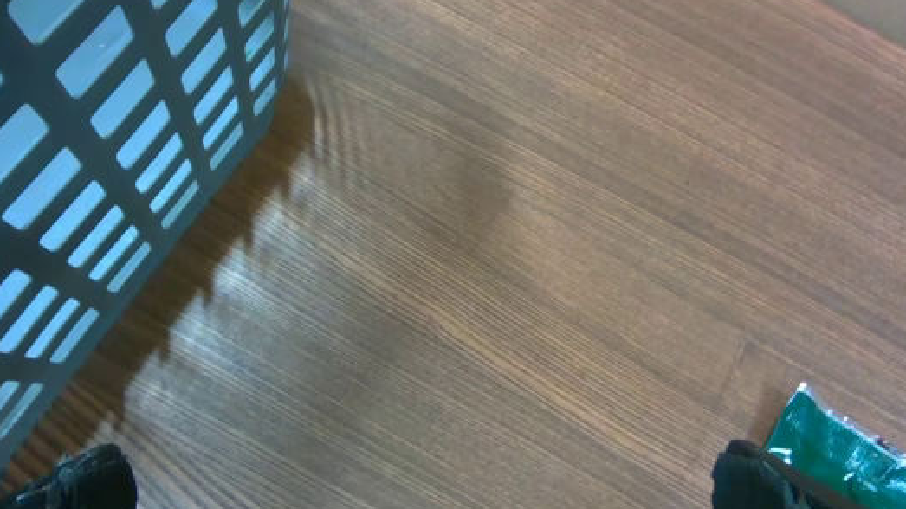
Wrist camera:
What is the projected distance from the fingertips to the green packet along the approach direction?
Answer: Roughly 6.6 inches
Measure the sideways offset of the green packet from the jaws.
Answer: 9.3 inches right
